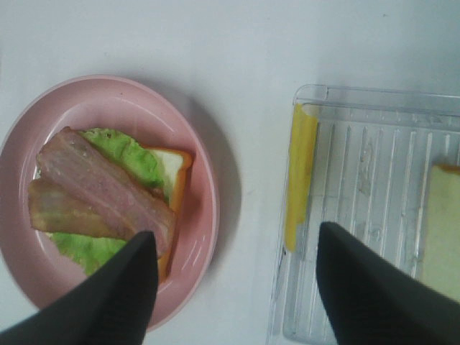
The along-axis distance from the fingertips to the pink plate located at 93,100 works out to 20.8 centimeters.
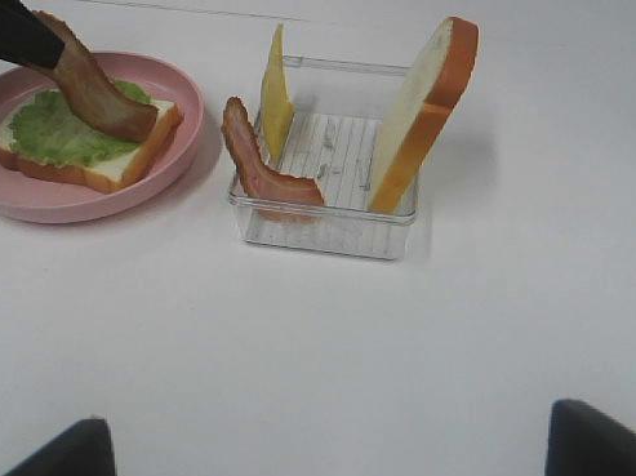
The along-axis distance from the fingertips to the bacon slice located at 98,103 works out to 41.3 centimeters.
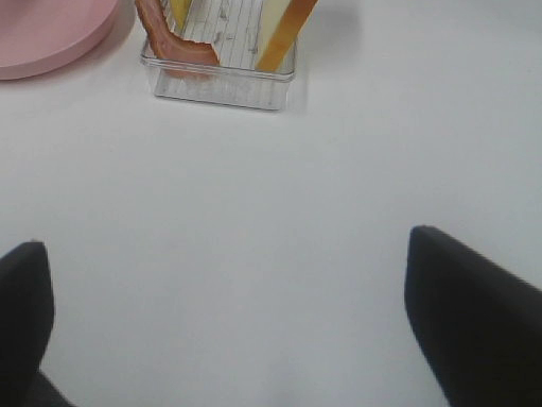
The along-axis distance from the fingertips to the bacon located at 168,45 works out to 36.2 centimeters.
